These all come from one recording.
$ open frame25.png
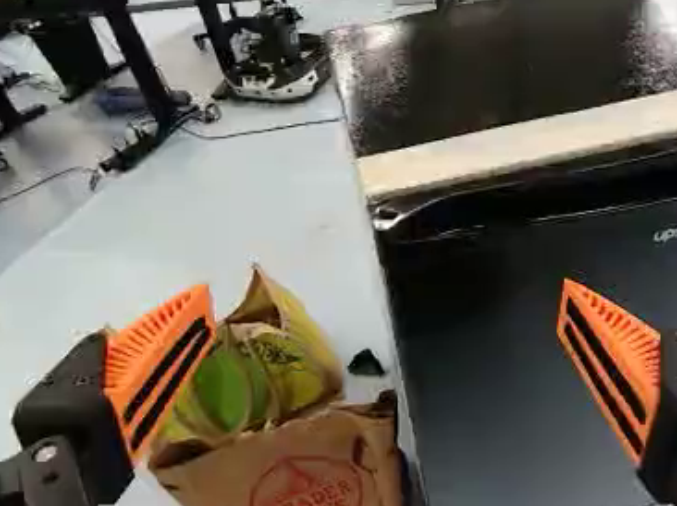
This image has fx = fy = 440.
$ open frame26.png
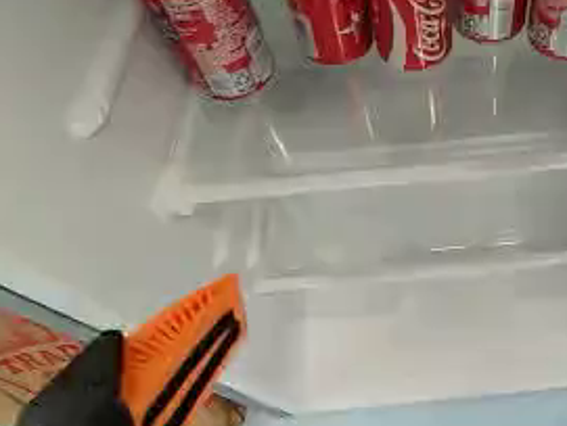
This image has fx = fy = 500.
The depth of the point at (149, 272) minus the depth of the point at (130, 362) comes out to 0.2 m.
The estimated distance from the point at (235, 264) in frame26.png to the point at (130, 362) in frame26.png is 0.3 m.
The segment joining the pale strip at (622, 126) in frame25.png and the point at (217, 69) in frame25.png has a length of 2.8 m.
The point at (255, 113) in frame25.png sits 2.2 m from the camera.
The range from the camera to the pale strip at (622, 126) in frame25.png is 0.3 m.
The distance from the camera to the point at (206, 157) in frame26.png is 0.4 m.
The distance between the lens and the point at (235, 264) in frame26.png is 0.5 m.
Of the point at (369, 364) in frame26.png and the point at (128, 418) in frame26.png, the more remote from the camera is the point at (369, 364) in frame26.png.
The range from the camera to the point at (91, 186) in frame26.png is 0.3 m.
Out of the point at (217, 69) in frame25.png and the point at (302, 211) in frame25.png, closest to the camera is the point at (302, 211) in frame25.png.
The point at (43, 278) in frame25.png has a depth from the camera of 1.6 m.
